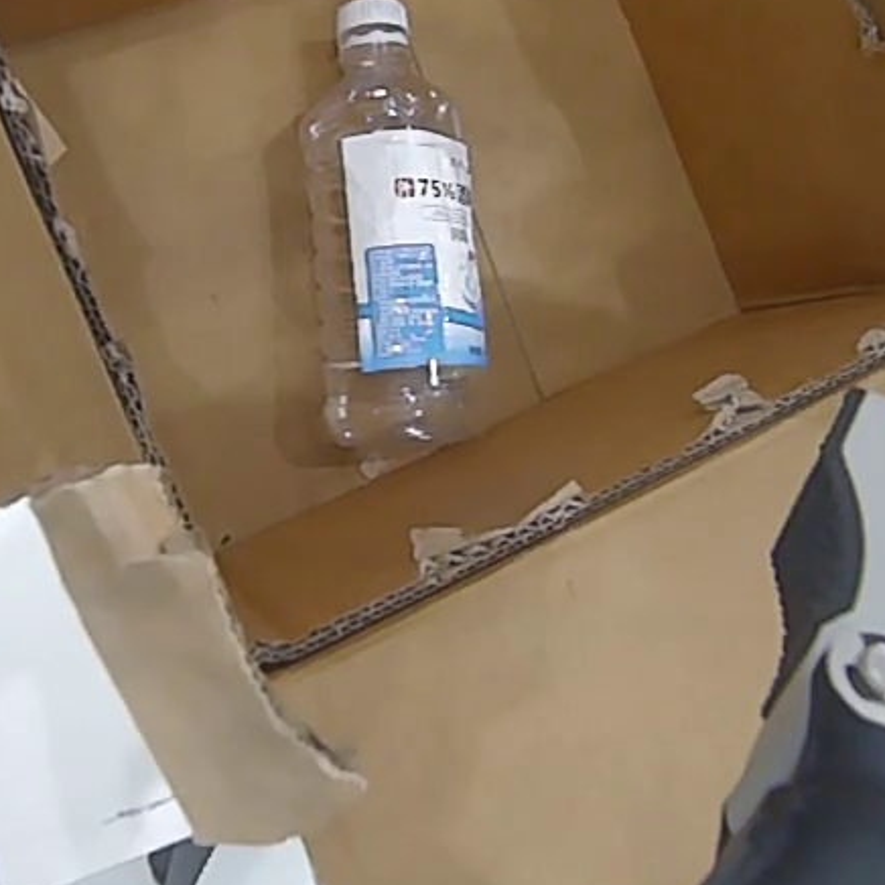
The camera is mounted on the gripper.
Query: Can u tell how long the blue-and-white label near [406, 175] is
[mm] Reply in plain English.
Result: The physical length of the blue-and-white label near [406, 175] comes to roughly 89 mm.
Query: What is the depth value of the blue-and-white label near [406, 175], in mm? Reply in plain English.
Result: The blue-and-white label near [406, 175] sits 368 mm from the camera.
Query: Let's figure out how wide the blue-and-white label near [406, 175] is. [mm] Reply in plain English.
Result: Measured across, the blue-and-white label near [406, 175] comes to 47 mm.
